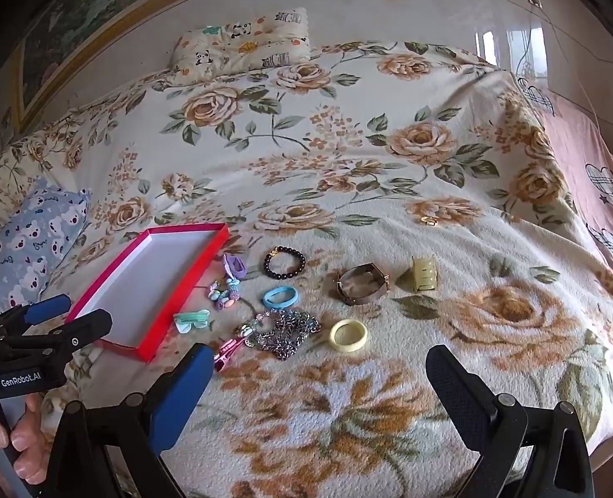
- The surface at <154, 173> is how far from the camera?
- approximately 62.5 centimetres
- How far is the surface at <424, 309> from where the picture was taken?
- approximately 23.7 centimetres
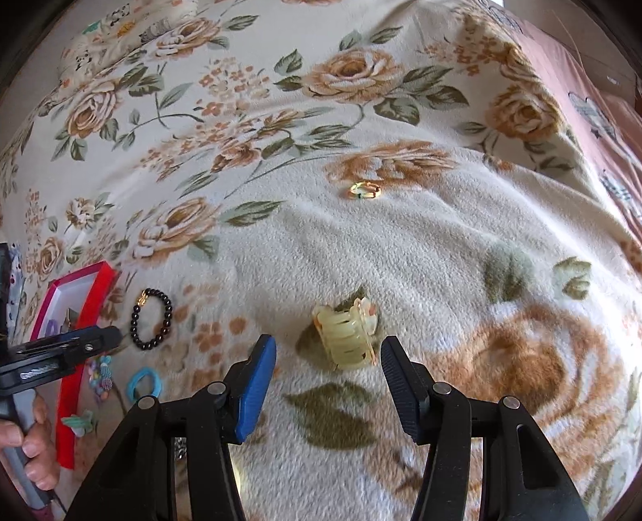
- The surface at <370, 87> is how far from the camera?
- approximately 37.6 centimetres
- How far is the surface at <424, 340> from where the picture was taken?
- approximately 13.1 centimetres
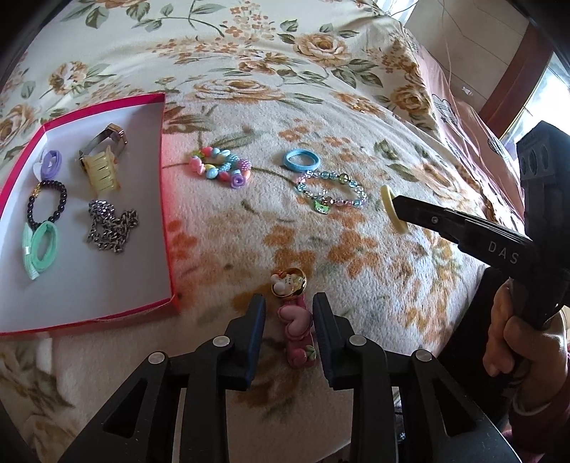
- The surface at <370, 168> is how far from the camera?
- approximately 24.7 centimetres
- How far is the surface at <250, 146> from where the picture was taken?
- approximately 21.5 centimetres
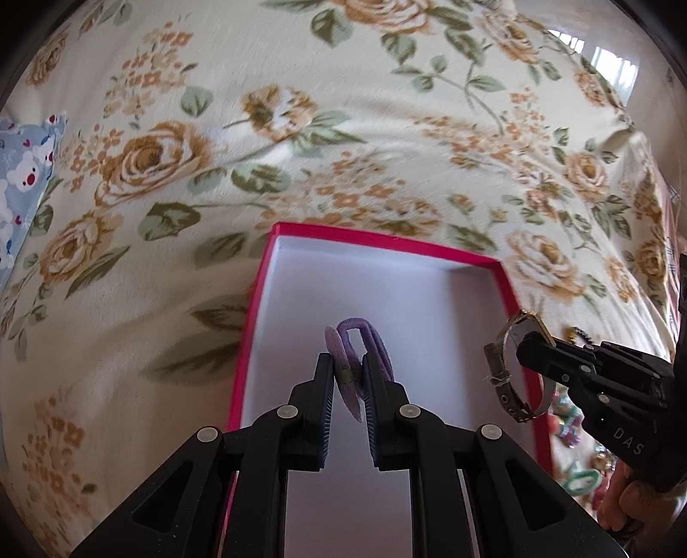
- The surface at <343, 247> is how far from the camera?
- approximately 21.4 centimetres
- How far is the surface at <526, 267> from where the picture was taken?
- approximately 25.5 centimetres
